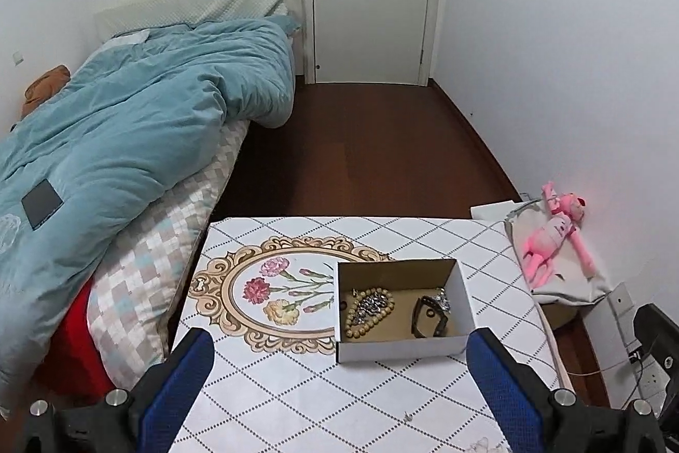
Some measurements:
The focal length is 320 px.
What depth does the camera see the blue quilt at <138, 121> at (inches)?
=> Approximately 20.4 inches.
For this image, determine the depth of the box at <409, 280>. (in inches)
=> Roughly 18.1 inches from the viewpoint.
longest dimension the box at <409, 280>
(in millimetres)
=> 189 millimetres or so.
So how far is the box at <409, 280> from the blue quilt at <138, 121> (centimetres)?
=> Best guess: 58.9 centimetres.
